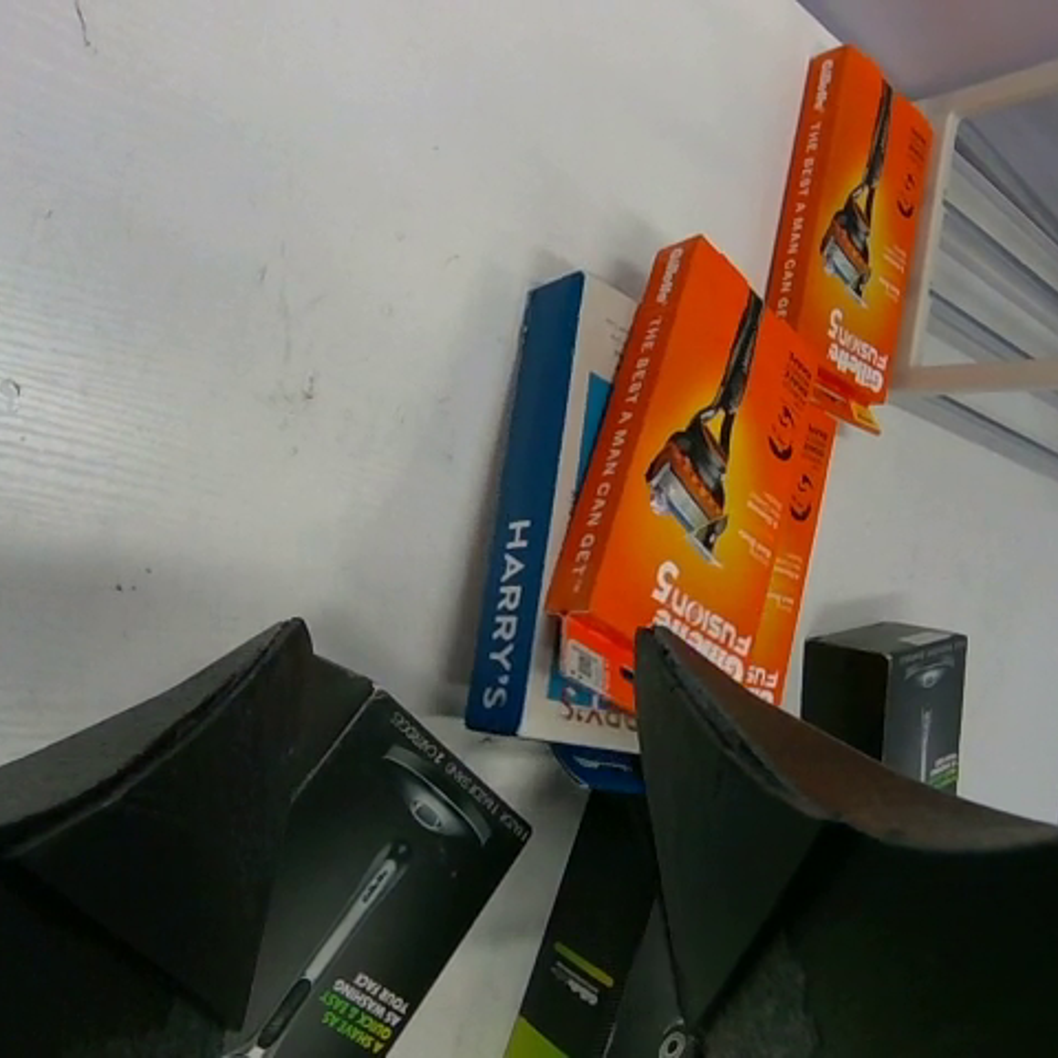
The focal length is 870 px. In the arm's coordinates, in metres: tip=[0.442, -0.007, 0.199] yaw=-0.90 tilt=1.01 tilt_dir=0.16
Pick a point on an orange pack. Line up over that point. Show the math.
Orange pack: pixel (682, 497)
Spot straight below the gripper: (168, 564)
Offset right in the picture ≈ 0.181 m
Offset up in the picture ≈ 0.024 m
Picture right, in the arm's axes = (cos(yaw), sin(yaw)) = (cos(-0.90), sin(-0.90)) = (0.622, -0.783)
Picture up, in the arm's axes = (-sin(yaw), cos(yaw)) = (0.783, 0.622)
Move = offset right * picture right + offset up * picture up = 0.181 * (0.622, -0.783) + 0.024 * (0.783, 0.622) = (0.131, -0.127) m
New position = tip + move = (0.442, -0.007) + (0.131, -0.127) = (0.573, -0.134) m
Distance to move = sqrt(0.131^2 + (-0.127)^2) = 0.182 m
Lined up before moving (within 0.02 m)? 0.182 >= 0.02, so no
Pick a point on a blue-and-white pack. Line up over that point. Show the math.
Blue-and-white pack: pixel (576, 318)
Spot straight below the gripper: (168, 564)
Offset right in the picture ≈ 0.147 m
Offset up in the picture ≈ 0.094 m
Picture right, in the arm's axes = (cos(yaw), sin(yaw)) = (cos(-0.90), sin(-0.90)) = (0.622, -0.783)
Picture up, in the arm's axes = (-sin(yaw), cos(yaw)) = (0.783, 0.622)
Move = offset right * picture right + offset up * picture up = 0.147 * (0.622, -0.783) + 0.094 * (0.783, 0.622) = (0.165, -0.057) m
New position = tip + move = (0.442, -0.007) + (0.165, -0.057) = (0.607, -0.064) m
Distance to move = sqrt(0.165^2 + (-0.057)^2) = 0.175 m
Lined up before moving (within 0.02 m)? 0.175 >= 0.02, so no
